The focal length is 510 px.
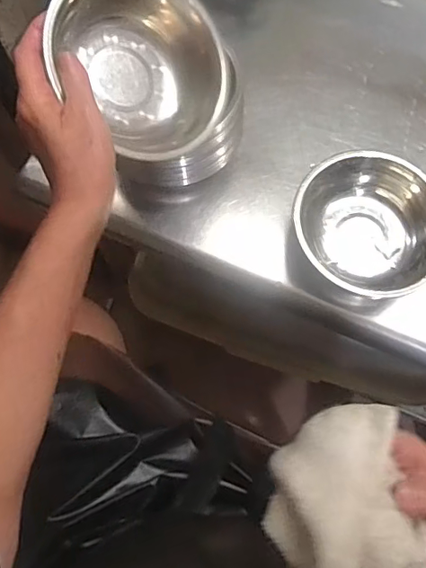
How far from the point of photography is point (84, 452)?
574 millimetres

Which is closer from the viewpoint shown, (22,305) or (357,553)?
(357,553)

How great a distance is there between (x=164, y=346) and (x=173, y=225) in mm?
700

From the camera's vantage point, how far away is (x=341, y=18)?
2.057 ft

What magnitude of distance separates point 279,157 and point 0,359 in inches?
14.14

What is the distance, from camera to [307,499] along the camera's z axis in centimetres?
31.0

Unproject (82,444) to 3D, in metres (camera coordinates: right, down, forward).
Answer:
(-0.135, 0.163, 0.573)

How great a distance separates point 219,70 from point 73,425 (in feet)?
1.287

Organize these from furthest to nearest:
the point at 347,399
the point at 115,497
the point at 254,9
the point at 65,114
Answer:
the point at 347,399 → the point at 254,9 → the point at 115,497 → the point at 65,114

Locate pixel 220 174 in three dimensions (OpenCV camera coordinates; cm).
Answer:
(0.9, -12.4, 56.6)

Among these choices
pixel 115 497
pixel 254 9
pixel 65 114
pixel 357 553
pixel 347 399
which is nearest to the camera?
pixel 357 553

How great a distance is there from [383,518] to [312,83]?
469 millimetres

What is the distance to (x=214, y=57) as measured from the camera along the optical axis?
1.346ft

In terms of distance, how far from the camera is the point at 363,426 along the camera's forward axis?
33.2 cm

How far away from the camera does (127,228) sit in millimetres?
550

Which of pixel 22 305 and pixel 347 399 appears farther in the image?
pixel 347 399

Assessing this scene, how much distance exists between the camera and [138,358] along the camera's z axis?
4.015ft

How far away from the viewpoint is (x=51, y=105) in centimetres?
33.6

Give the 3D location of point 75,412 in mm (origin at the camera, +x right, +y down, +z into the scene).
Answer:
(-145, 132, 577)

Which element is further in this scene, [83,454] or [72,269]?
[83,454]

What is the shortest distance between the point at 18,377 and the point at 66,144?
0.150 metres

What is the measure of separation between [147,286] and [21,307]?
54.4cm

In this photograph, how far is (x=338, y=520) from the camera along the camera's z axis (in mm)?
299
